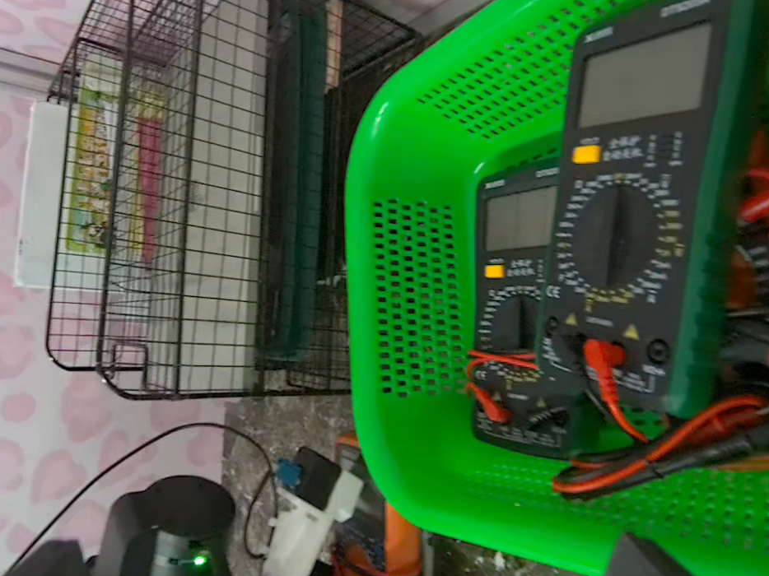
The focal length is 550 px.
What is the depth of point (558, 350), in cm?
27.2
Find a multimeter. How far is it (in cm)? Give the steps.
Position in the image: (670, 65)
Opposite edges: (563, 172), (736, 200)
Apparent span = sqrt((736 - 563)^2 + (200 - 172)^2) = 175 px
Real span ≈ 7.5 cm
Distance = focal length * real span / apparent span = 550 * 7.5 / 175 = 23.6 cm
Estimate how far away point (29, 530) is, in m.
0.672
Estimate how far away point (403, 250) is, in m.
0.403
